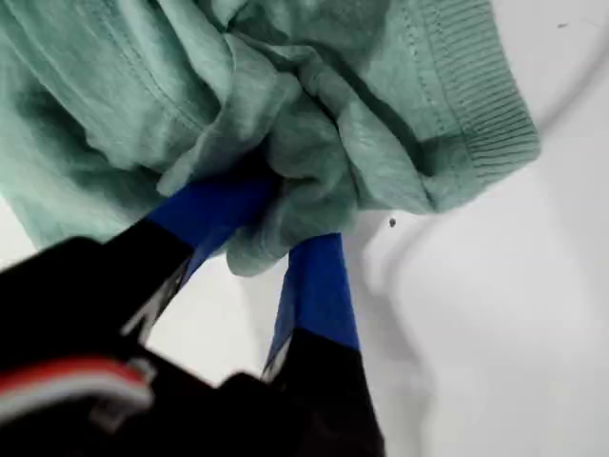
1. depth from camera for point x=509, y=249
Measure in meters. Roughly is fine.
0.17m
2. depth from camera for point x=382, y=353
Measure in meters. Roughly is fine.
0.22m
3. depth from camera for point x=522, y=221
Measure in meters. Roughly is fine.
0.16m
